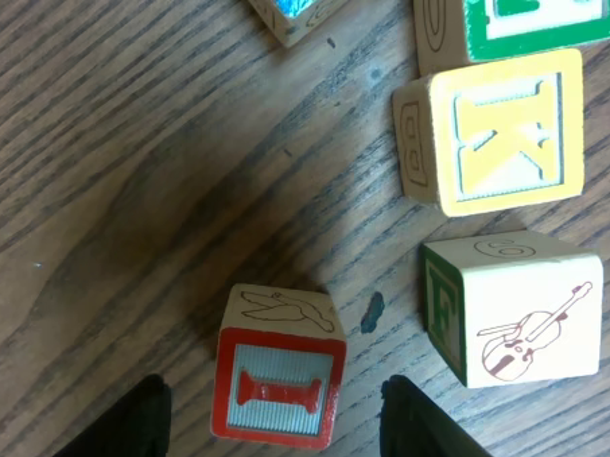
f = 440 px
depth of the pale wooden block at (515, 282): 96 millimeters.
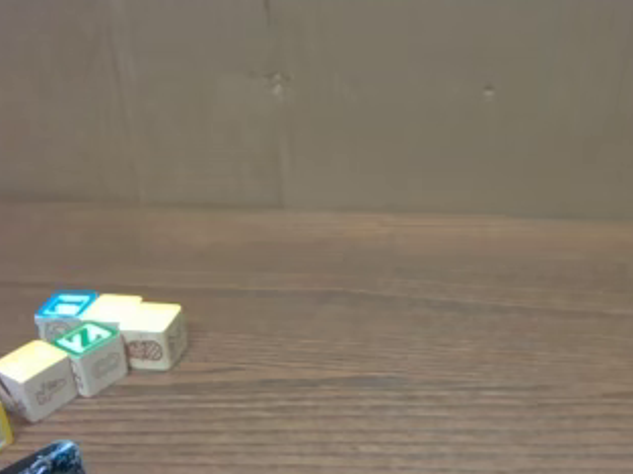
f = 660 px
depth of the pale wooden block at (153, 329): 404 millimeters.
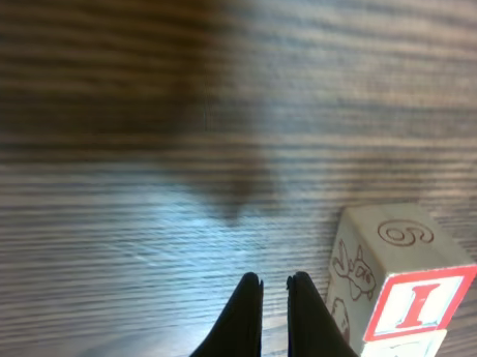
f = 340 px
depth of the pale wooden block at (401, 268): 90 millimeters.
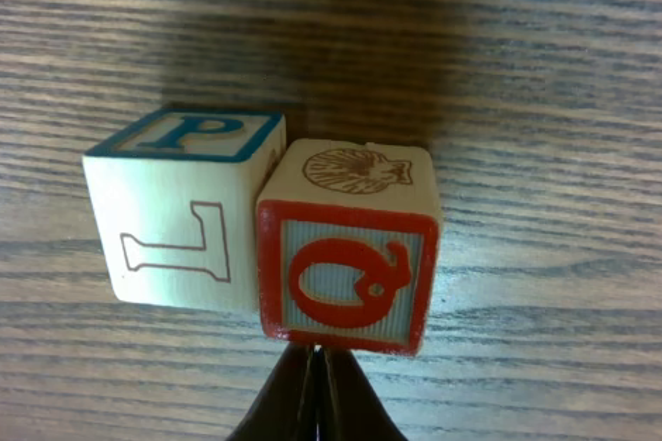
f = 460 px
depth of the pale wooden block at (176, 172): 74 millimeters.
